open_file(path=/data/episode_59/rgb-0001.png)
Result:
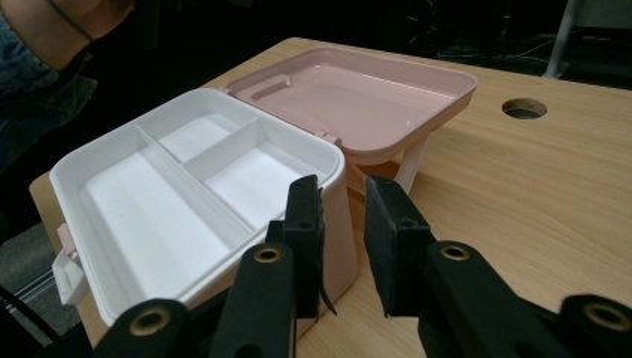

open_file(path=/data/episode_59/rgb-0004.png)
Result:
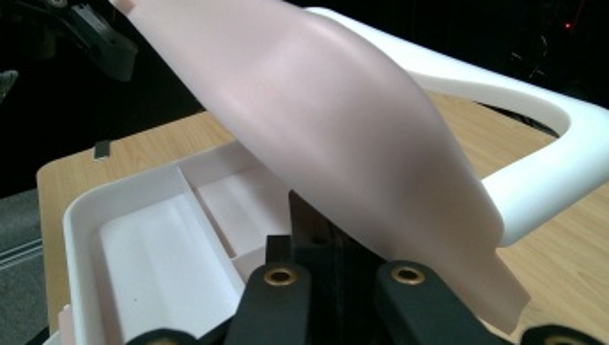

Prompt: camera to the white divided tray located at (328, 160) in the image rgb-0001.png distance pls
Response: approximately 8.7 inches

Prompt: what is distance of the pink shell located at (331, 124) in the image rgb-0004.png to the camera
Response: approximately 2.7 inches

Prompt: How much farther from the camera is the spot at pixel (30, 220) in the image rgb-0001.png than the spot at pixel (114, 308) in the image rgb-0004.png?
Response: 41.4 inches

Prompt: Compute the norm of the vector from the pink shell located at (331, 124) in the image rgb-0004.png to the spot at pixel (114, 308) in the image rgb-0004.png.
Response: approximately 7.9 inches

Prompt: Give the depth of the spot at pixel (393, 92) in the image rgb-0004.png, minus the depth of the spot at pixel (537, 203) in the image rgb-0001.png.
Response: -9.4 inches

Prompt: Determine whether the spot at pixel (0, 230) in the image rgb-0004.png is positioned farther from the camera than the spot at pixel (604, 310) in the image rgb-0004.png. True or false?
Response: true

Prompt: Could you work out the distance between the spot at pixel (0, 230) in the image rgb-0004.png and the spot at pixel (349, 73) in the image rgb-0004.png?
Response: approximately 67.9 inches

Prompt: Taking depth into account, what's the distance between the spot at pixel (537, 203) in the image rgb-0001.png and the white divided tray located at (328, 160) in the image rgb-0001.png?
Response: approximately 8.8 inches

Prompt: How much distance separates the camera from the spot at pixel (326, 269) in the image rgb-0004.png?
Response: approximately 3.1 inches

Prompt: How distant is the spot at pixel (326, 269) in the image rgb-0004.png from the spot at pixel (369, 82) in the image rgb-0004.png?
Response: approximately 1.5 inches

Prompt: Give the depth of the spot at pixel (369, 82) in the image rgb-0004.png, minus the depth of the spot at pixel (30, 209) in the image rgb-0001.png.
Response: -45.4 inches

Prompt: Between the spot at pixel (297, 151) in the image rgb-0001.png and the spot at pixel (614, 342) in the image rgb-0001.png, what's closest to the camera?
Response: the spot at pixel (614, 342) in the image rgb-0001.png

